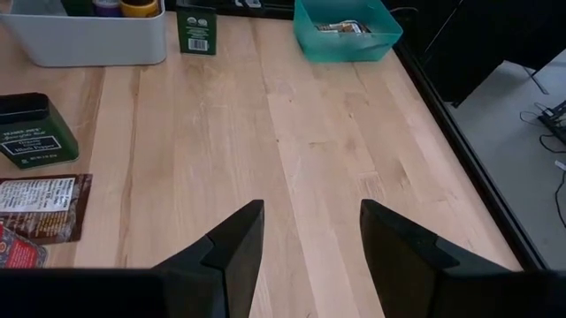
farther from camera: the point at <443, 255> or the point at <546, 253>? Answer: point at <546, 253>
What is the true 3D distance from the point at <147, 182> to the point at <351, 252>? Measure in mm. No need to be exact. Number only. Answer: 258
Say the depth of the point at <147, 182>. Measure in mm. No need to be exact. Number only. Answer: 338
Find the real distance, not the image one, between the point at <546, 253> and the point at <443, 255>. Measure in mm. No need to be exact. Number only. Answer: 1927
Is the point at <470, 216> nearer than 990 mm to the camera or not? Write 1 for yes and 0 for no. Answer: 1
